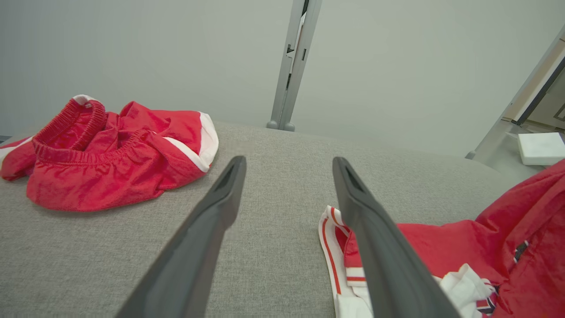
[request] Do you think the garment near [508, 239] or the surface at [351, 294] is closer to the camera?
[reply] The surface at [351, 294] is the nearer one.
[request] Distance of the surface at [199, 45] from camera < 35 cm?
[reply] No.
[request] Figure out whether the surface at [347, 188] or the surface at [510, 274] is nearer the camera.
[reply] Pretty sure it's the surface at [347, 188].
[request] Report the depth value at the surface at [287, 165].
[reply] Its depth is about 34.9 cm.
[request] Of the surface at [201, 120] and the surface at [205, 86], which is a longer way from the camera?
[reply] My answer is the surface at [205, 86].
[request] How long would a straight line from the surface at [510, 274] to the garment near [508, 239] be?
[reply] The distance is about 4.4 cm.
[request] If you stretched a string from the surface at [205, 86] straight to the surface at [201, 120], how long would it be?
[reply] I'd say 40.4 cm.
